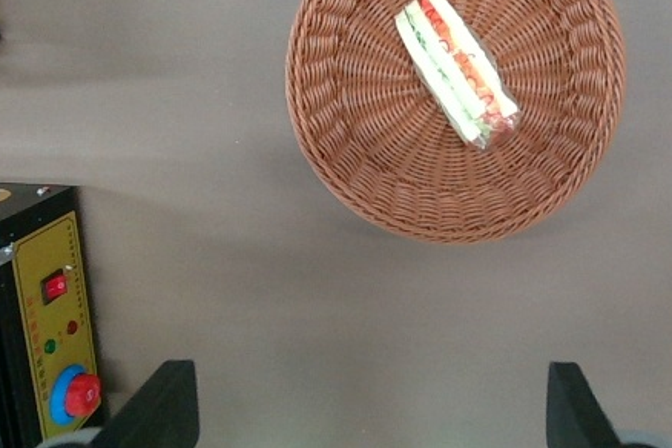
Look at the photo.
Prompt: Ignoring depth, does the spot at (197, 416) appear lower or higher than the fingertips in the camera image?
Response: lower

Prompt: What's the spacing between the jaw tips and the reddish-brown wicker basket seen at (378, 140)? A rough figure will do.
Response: approx. 42 centimeters

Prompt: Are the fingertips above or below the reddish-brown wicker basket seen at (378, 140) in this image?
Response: below

